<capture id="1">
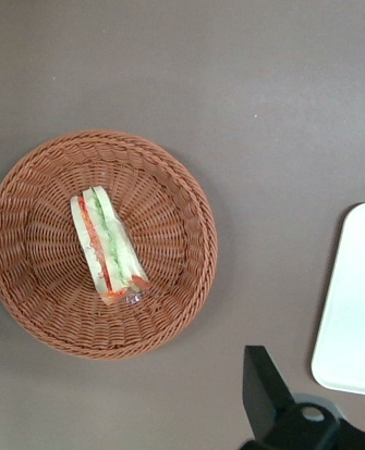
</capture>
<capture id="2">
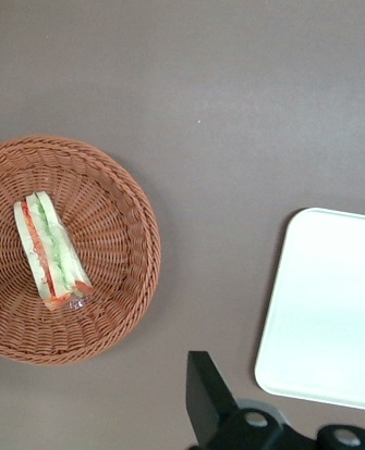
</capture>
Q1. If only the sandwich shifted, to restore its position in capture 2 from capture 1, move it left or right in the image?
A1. left

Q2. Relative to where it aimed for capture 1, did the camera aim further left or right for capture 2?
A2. right

